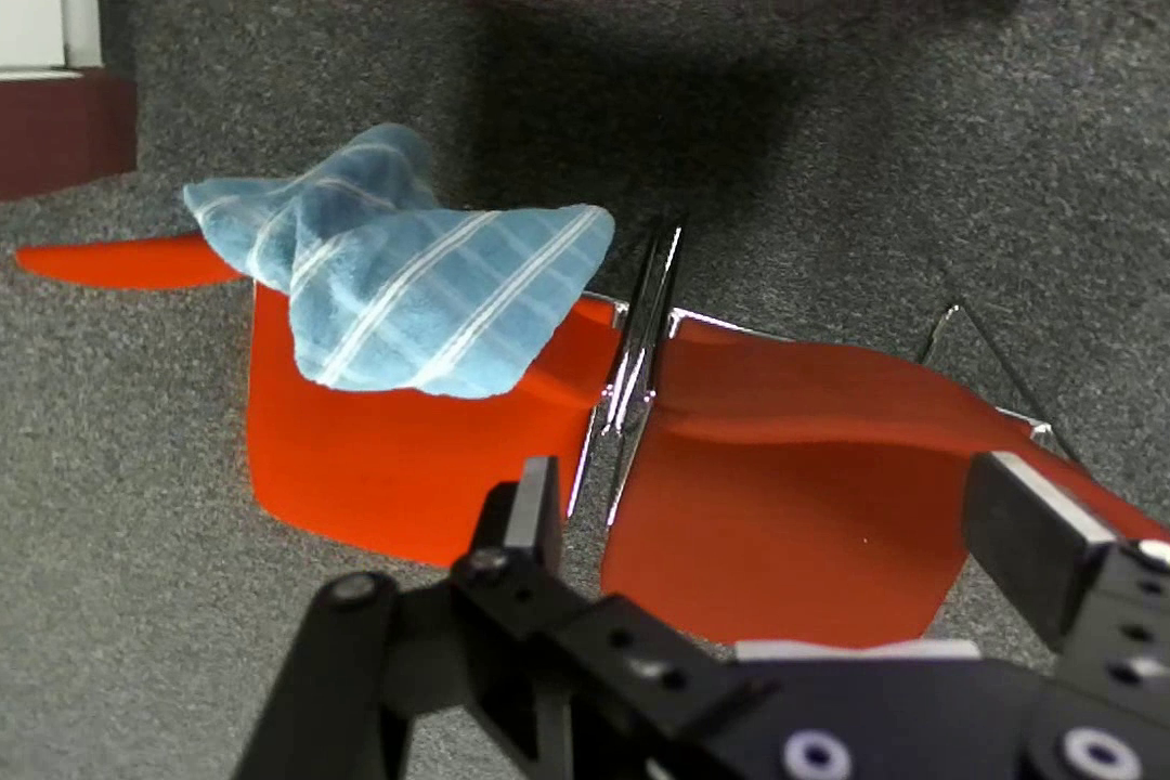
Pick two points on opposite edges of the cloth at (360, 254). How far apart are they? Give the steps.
Physical size ≈ 29.5 cm
Endpoints: (190, 184), (552, 333)
Size in pixels = sqrt((552 - 190)^2 + (333 - 184)^2) = 391 px
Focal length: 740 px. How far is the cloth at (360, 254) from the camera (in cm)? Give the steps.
Depth = focal length * physical size / size in pixels = 740 * 29.5 / 391 = 55.8 cm
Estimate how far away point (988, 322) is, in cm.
124.0
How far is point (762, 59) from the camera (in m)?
1.119
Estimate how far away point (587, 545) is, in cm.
151.8
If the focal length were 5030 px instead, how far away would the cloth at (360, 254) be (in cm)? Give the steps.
Depth = focal length * physical size / size in pixels = 5030 * 29.5 / 391 = 379.5 cm
